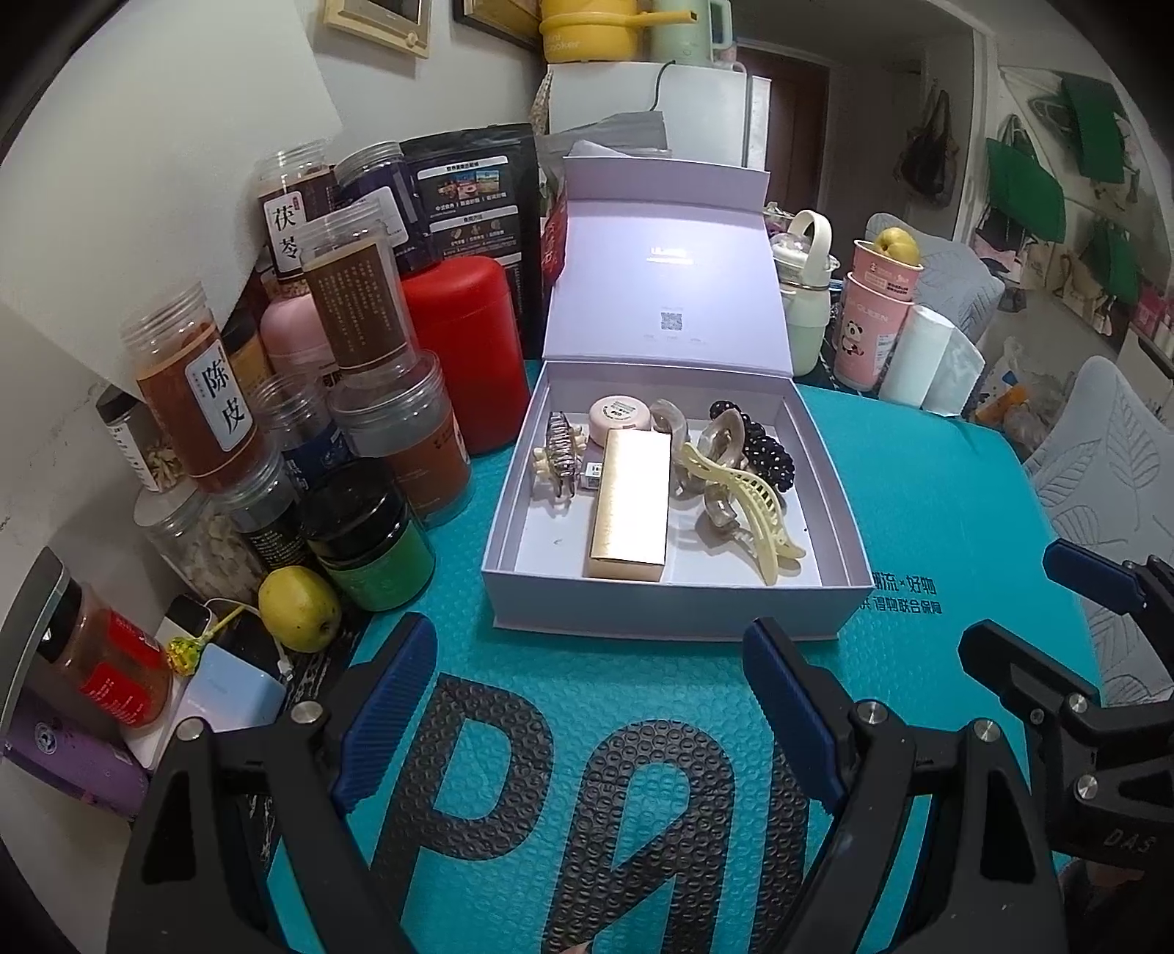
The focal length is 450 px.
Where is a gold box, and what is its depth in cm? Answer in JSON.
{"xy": [629, 534], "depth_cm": 26.3}
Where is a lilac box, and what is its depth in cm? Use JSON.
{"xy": [666, 303], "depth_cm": 38.1}
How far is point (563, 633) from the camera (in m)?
0.262
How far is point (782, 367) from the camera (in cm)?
36.1
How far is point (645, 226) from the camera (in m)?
0.407
